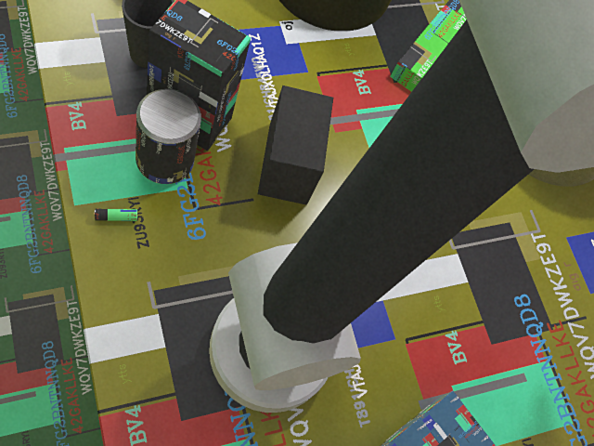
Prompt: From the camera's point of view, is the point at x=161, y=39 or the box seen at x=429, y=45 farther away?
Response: The box seen at x=429, y=45

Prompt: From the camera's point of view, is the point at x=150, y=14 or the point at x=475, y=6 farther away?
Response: The point at x=150, y=14

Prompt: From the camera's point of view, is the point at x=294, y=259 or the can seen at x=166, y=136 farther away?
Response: The can seen at x=166, y=136

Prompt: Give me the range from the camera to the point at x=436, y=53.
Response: Around 1.066 metres

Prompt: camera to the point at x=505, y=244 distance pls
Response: Around 1.002 metres

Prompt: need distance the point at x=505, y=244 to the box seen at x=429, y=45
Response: Around 0.308 metres

